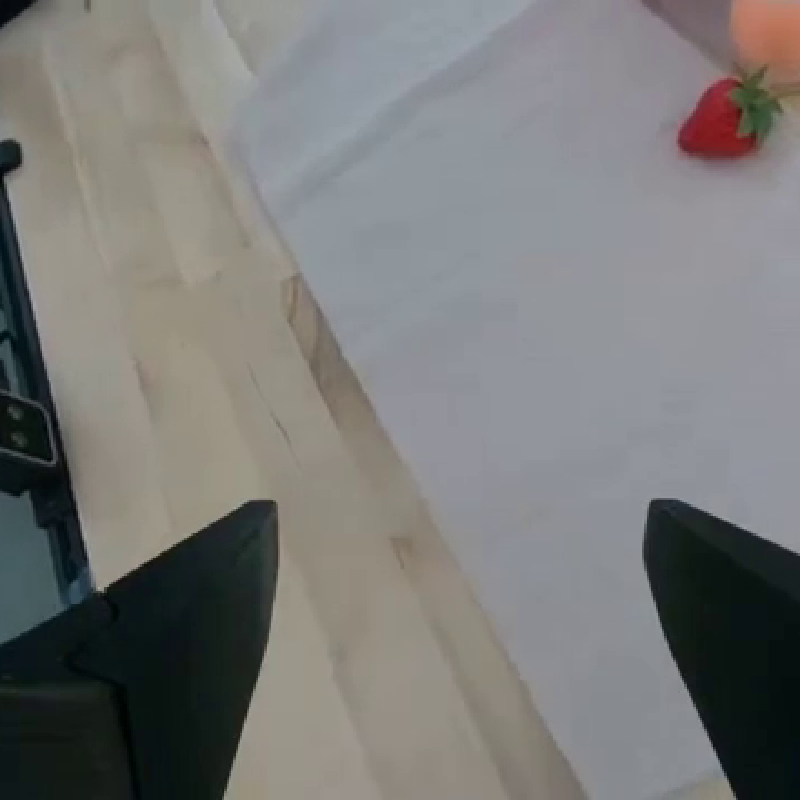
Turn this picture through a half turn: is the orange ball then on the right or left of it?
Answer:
Left.
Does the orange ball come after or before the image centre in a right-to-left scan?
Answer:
Before.
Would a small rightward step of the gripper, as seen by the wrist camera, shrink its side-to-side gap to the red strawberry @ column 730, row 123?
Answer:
Yes.
